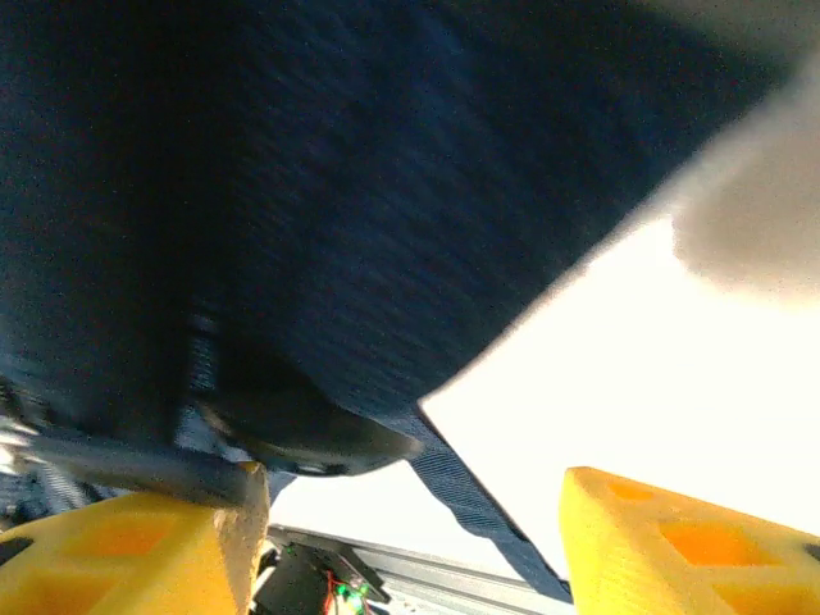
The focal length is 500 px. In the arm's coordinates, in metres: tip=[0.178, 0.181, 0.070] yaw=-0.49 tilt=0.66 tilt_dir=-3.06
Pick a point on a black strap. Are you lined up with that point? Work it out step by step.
Black strap: at (474, 508)
Spot straight below the gripper: (536, 307)
Error right in the image ≈ -0.005 m
Error up in the image ≈ -0.129 m
Image right, in the arm's axes = (cos(yaw), sin(yaw)) = (cos(-0.49), sin(-0.49)) = (0.882, -0.471)
Image up, in the arm's axes = (-sin(yaw), cos(yaw)) = (0.471, 0.882)
Move = error right * image right + error up * image up = -0.005 * (0.882, -0.471) + (-0.129) * (0.471, 0.882) = (-0.065, -0.111) m
Goal = tip + move = (0.178, 0.181) + (-0.065, -0.111) = (0.113, 0.070) m
Distance to move = sqrt((-0.065)^2 + (-0.111)^2) = 0.129 m
Lined up (within 0.02 m)? 0.129 >= 0.02, so no
